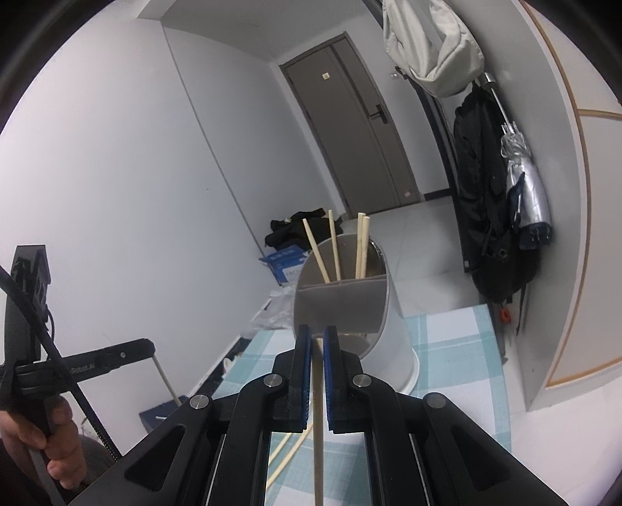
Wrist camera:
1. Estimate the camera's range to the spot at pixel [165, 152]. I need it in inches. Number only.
37.6
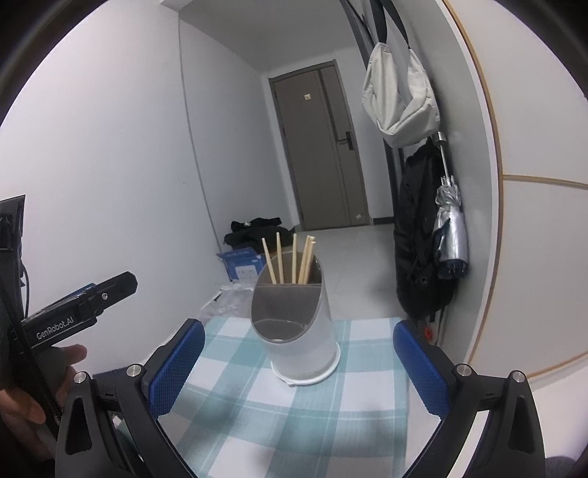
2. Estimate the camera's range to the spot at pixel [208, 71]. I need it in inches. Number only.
52.5
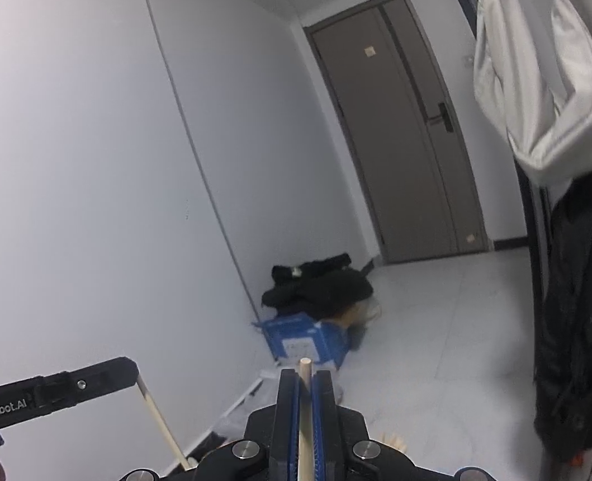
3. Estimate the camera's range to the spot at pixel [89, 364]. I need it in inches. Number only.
34.3
